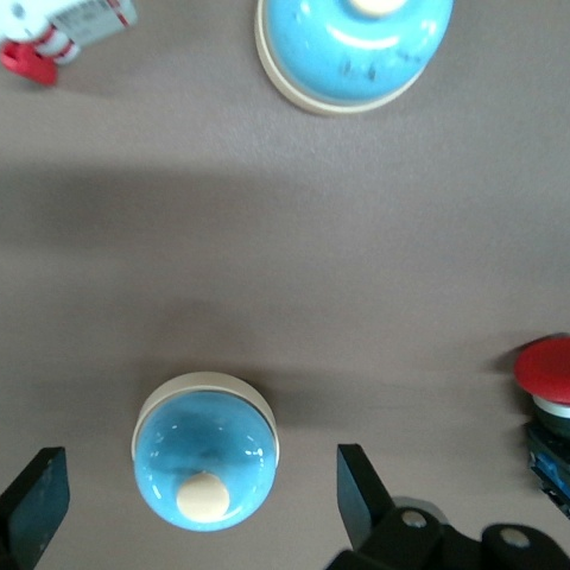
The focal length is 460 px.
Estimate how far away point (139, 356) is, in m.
0.197
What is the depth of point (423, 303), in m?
0.192
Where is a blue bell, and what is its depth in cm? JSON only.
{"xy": [339, 56], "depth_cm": 13.9}
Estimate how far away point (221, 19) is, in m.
0.165
